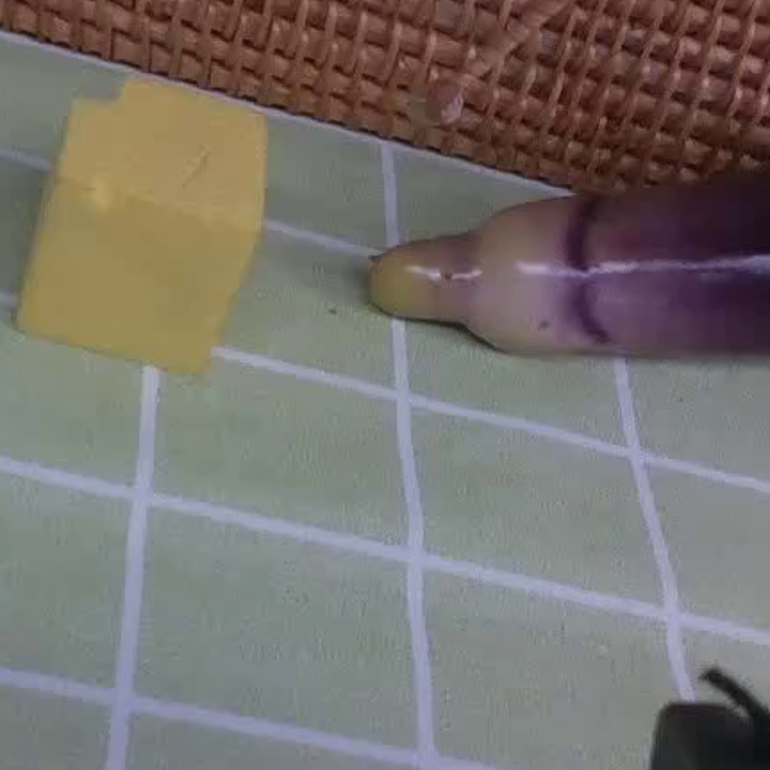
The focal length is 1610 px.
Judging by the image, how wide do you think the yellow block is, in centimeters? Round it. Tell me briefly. Approximately 4 cm.
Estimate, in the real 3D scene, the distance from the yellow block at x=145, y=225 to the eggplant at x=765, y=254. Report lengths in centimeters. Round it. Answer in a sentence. They're about 12 cm apart.
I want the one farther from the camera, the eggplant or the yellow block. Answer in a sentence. It would be the eggplant.
